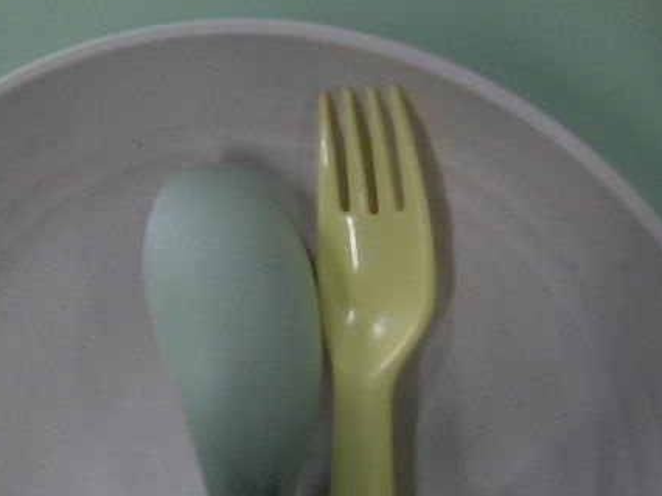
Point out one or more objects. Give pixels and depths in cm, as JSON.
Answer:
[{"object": "fork", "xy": [370, 285], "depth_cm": 14.6}, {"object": "grey-green spoon", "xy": [229, 314], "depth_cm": 14.2}]

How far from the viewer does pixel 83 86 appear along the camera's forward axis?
14.0 centimetres

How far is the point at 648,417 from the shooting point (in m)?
0.136

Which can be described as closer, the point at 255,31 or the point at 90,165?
the point at 255,31

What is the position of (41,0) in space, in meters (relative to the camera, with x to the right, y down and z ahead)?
(-0.065, -0.055, 0.167)

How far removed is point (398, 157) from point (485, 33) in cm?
3.5

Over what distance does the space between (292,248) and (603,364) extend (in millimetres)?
66

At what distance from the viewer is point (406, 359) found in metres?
0.147

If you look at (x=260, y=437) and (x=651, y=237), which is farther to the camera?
(x=260, y=437)

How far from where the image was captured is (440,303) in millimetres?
150

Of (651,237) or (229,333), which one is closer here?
(651,237)

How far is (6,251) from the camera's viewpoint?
156 mm

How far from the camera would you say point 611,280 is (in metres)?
0.132

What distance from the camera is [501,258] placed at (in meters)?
0.146

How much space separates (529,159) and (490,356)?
0.044 m

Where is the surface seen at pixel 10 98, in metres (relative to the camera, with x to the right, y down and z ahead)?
(-0.060, -0.028, 0.138)

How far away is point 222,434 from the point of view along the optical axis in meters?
0.142

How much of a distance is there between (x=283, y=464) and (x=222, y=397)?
0.064 ft
